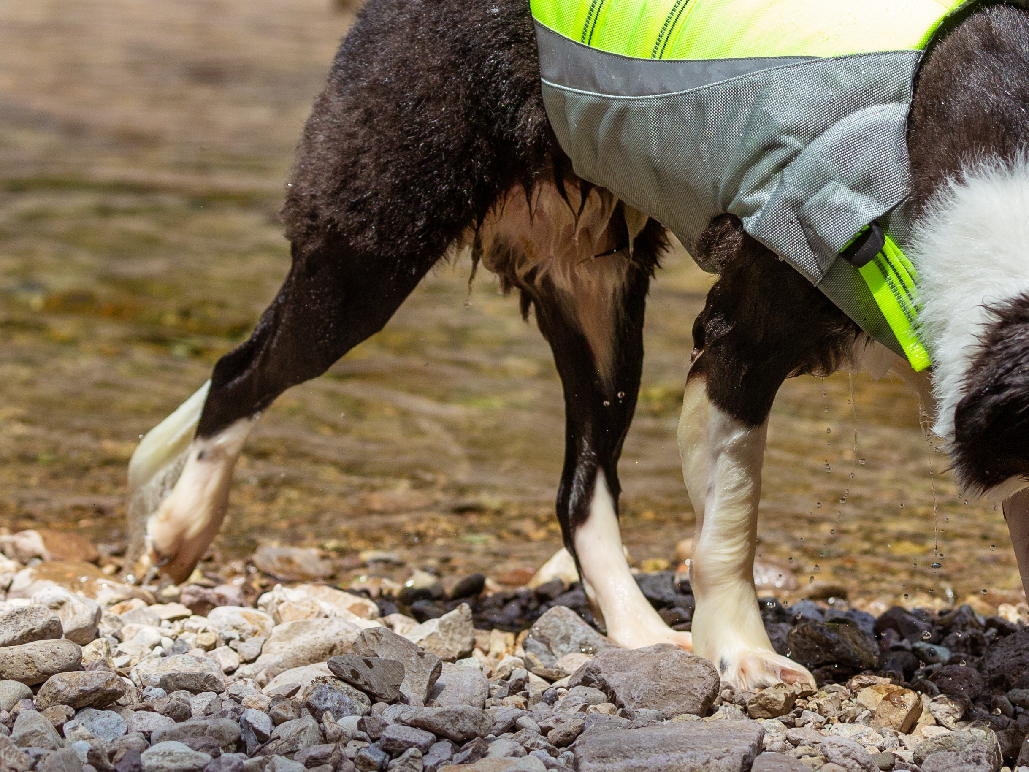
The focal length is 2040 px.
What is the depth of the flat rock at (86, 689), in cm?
354.9
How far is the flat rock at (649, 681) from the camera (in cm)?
381.8
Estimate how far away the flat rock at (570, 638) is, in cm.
423.0
